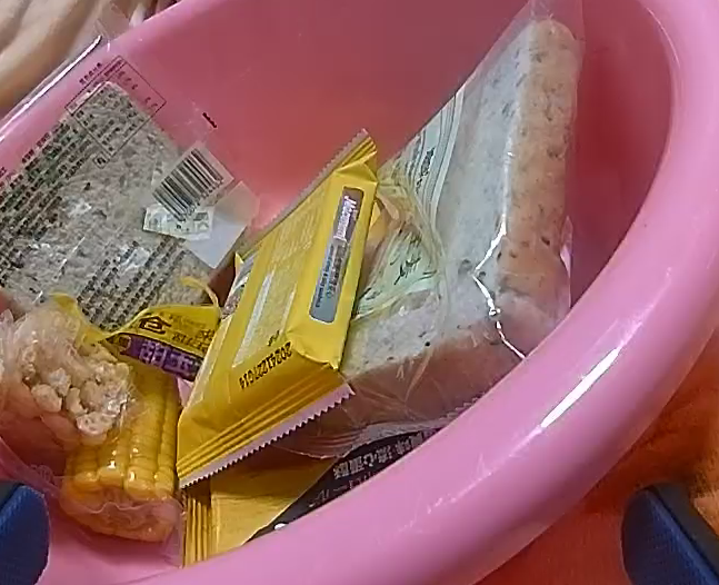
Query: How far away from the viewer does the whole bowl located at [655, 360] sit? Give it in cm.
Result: The camera is 7.4cm from the whole bowl located at [655, 360].
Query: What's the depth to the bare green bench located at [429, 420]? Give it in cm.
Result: I can't find the bare green bench in this picture.
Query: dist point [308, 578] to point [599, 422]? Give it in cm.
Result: Roughly 3.6cm.
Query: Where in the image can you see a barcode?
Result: [189, 185]
